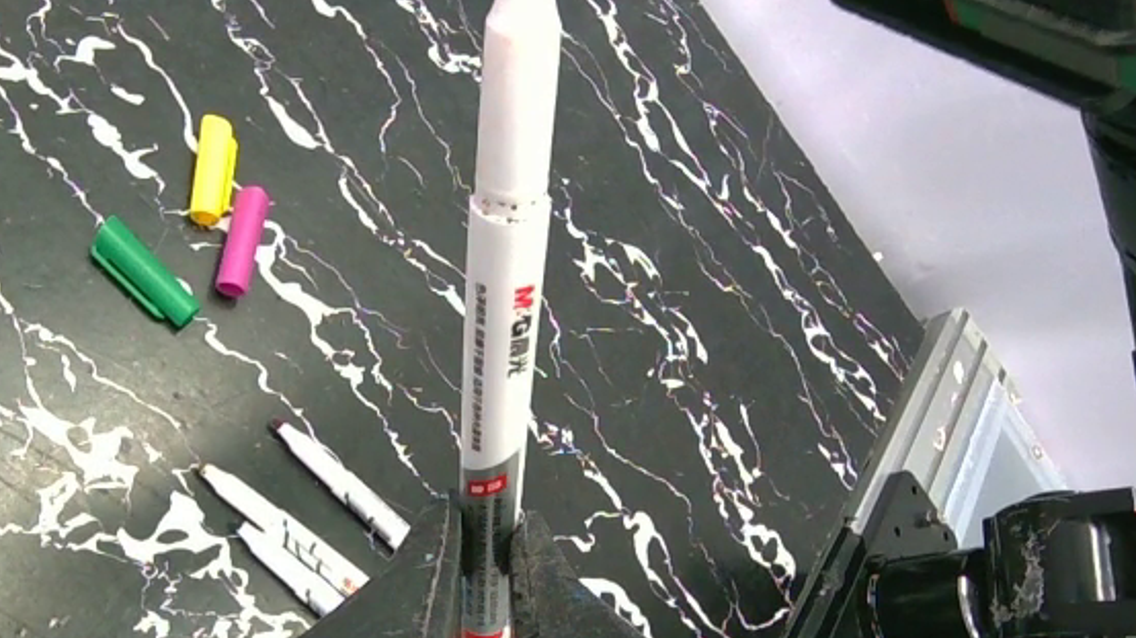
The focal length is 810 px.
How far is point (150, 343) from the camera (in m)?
0.278
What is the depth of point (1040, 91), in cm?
9.5
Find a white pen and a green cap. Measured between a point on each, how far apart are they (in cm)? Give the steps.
White pen: pixel (349, 489), depth ~ 29.6 cm
Green cap: pixel (115, 249), depth ~ 27.0 cm
Difference in the image plane ~ 11.1 cm
Depth difference = 29.6 - 27.0 = 2.6 cm
Total distance = sqrt(difference in the image plane**2 + depth difference**2) = sqrt(11.1**2 + 2.6**2) = 11.4 cm
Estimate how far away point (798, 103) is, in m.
0.571
